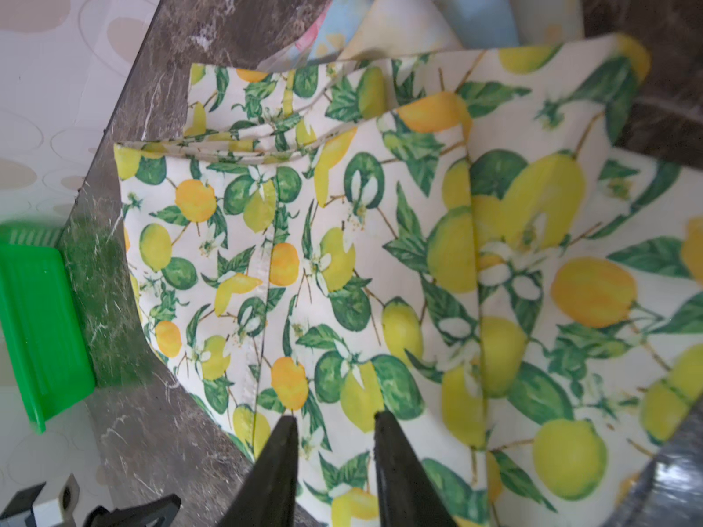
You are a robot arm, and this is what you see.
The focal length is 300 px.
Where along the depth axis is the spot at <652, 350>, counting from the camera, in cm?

9.4 centimeters

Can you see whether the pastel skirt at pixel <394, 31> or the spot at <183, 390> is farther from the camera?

the spot at <183, 390>

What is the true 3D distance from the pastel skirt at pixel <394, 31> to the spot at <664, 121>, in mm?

90 millimeters

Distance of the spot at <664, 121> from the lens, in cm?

9.7 centimeters

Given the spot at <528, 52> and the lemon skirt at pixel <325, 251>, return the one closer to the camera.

the spot at <528, 52>

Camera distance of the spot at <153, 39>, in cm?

26.2 centimeters

